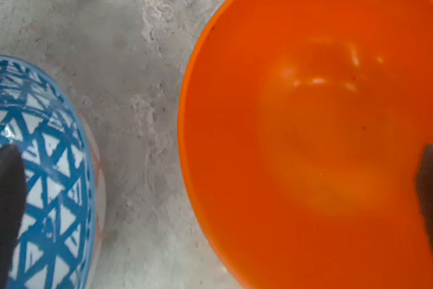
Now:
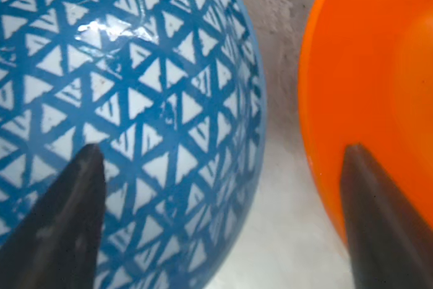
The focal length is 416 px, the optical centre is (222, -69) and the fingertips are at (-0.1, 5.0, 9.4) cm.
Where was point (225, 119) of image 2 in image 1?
[92, 224]
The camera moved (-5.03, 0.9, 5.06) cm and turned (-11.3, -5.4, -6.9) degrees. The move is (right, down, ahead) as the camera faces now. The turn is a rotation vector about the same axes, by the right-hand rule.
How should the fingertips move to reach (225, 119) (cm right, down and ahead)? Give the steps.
In image 1: (92, 224)
Lens distortion: small
With the camera's turn undone = (92, 224) rotated by (11.3, 5.4, 6.9) degrees = (120, 97)
Parallax in x = 120 - 225 = -105 px
Pixels from centre = 120 - 222 = -102 px
Depth = (focal length * move right - pixels from centre * move ahead) / parallax = (416 * (-5.03) - (-102) * 5.06) / (-105) = (-2092.48 - (-516.12)) / (-105) = -1576.36 / (-105) = 15.0 cm
Right of the camera: about 0.1 cm
Down from the camera: about 6.4 cm
Offset = (right, down, depth) - fingertips = (0.1, 6.4, 15.0) - (-0.1, 5.0, 9.4) = (0.2, 1.4, 5.6) cm
If I closed now, would that point be between the fingertips? no
